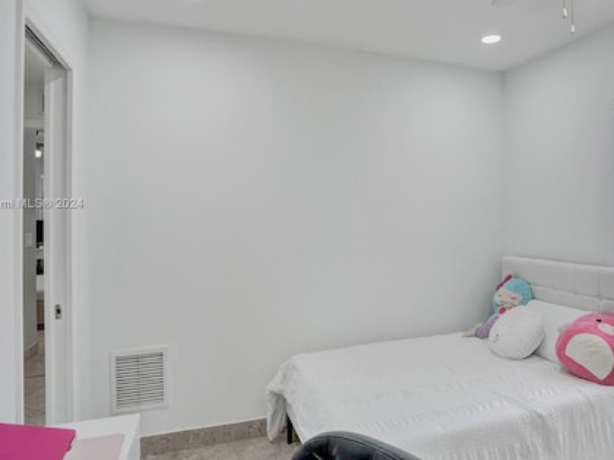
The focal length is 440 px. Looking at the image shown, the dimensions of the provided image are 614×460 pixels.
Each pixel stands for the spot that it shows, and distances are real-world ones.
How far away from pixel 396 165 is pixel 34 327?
8.12 feet

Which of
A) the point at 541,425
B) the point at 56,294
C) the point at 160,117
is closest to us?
the point at 541,425

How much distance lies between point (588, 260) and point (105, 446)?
2.81 metres

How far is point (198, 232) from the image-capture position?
2.95 metres

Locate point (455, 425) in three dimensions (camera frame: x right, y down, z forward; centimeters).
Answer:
(67, 87, 196)

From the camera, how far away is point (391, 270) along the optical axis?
10.8ft

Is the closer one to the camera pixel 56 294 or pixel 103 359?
pixel 56 294

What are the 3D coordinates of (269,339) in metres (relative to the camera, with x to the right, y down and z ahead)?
(-0.23, 0.73, 3.08)

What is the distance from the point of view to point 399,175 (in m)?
3.30

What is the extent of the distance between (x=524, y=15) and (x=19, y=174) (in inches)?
104

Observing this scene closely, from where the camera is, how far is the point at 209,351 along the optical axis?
299 centimetres

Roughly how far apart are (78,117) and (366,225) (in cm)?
190

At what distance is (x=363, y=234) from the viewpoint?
3.24 metres

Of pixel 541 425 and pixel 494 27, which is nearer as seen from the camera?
pixel 541 425

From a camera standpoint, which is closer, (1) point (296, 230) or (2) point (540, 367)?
(2) point (540, 367)

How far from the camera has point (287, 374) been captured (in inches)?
113

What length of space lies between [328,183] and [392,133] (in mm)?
649

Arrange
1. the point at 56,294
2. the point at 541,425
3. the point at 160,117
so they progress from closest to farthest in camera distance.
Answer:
the point at 541,425 < the point at 56,294 < the point at 160,117

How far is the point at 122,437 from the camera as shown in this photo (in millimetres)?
1610

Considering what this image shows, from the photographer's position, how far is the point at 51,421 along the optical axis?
2.31 metres

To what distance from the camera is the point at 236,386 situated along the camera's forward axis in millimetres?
3039

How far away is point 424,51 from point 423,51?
0.01 meters

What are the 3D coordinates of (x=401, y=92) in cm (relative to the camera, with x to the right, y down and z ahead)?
(73, -106, 328)
